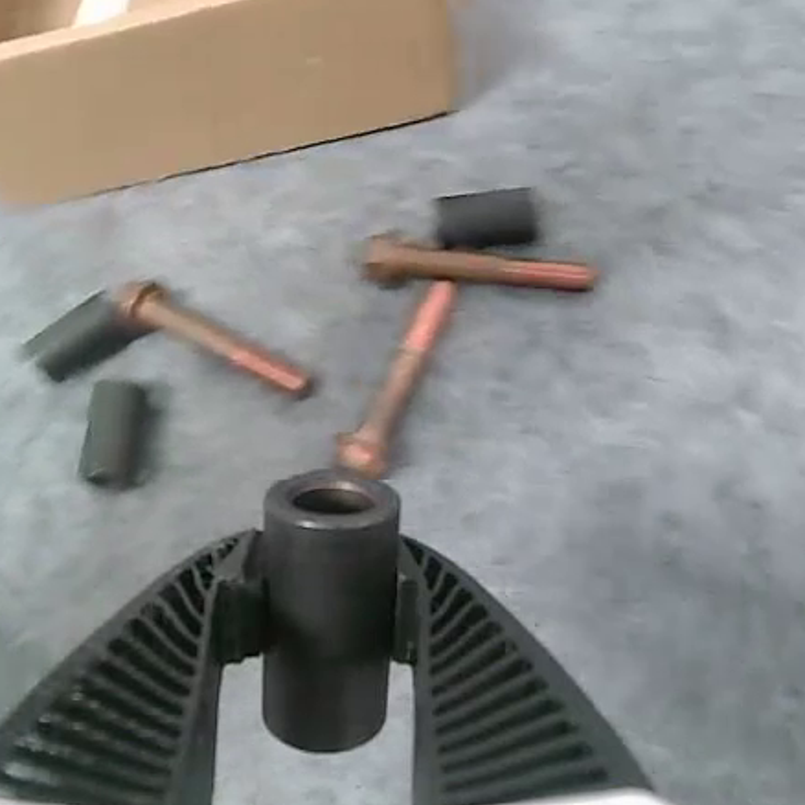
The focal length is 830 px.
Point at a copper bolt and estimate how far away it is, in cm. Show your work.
Position in the image: (392, 260)
Endpoints: (366, 260), (586, 265)
Size in pixels = √((586 − 366)² + (265 − 260)²) = 220 px
True size ≈ 7.2 cm
Depth = focal length × true size ÷ size in pixels = 830 × 7.2 ÷ 220 = 27.2 cm
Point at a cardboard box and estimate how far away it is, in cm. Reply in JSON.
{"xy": [214, 72], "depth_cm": 28.0}
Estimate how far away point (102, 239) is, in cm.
31.8
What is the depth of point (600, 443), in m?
0.250
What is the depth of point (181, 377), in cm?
28.5
